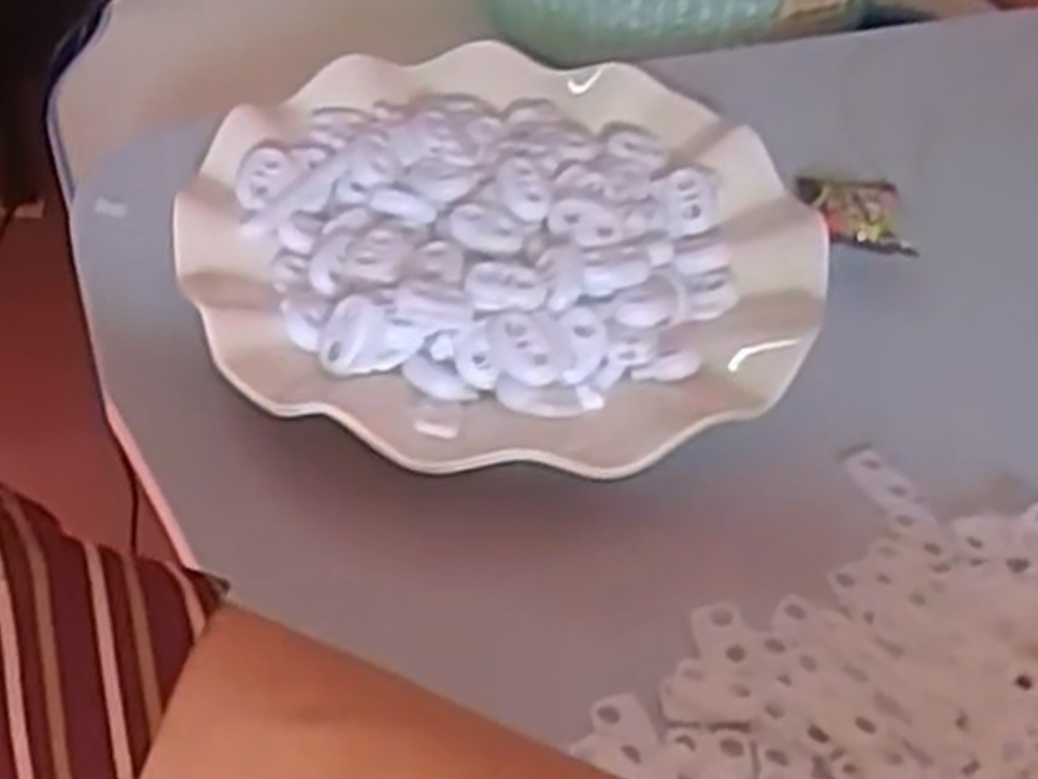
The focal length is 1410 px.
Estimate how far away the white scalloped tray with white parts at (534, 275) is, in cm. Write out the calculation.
Endpoints: (172, 252), (830, 267)
True span ≈ 18.8 cm
Span in the image = √((830 − 172)² + (267 − 252)²) = 658 px
Depth = focal length × true span ÷ span in the image = 1410 × 18.8 ÷ 658 = 40.3 cm
